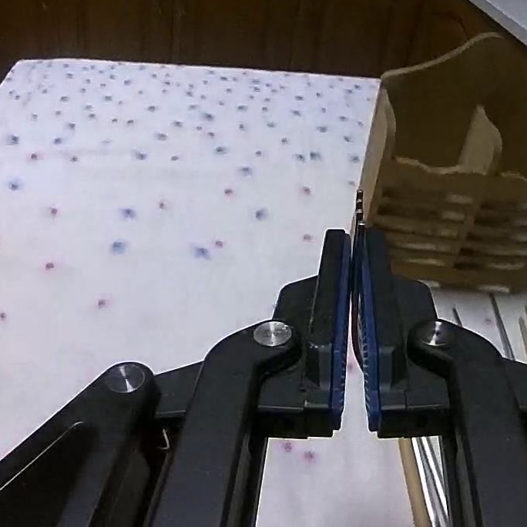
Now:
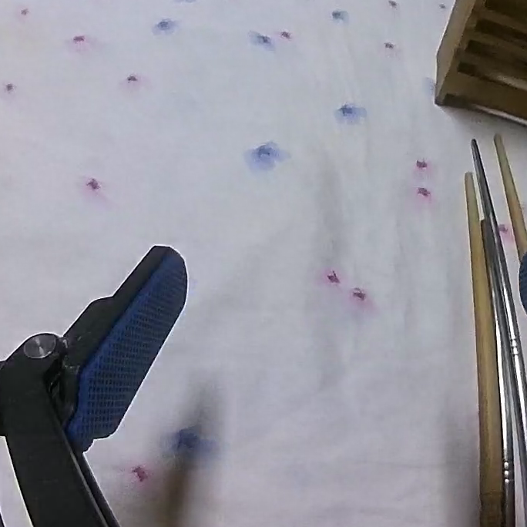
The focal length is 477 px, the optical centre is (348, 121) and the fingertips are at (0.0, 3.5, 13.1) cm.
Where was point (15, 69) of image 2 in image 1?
[1, 297]
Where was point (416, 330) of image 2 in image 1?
[356, 474]
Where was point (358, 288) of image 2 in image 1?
[307, 450]
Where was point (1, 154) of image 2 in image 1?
[8, 377]
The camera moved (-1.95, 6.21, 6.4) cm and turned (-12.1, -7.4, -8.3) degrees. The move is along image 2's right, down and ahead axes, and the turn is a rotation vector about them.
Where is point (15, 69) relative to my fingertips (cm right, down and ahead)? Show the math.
Match in image 1: (1, 297)
Lens distortion: too large to triangulate
Estimated depth ~ 22.8 cm
Right of the camera ~ -19.4 cm
Down from the camera ~ -3.0 cm
From the fingertips = (right, down, depth) - fingertips = (-19.4, -3.0, 22.8) - (0.0, 3.5, 13.1) = (-19.4, -6.5, 9.7) cm
Between the fingers? no
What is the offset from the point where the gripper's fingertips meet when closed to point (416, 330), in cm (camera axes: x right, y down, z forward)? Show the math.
Match in image 1: (356, 474)
Lens distortion: too large to triangulate
Estimated depth ~ 18.5 cm
Right of the camera ~ 2.9 cm
Down from the camera ~ 8.8 cm
From the fingertips = (right, down, depth) - fingertips = (2.9, 8.8, 18.5) - (0.0, 3.5, 13.1) = (2.9, 5.3, 5.4) cm
Between the fingers? no
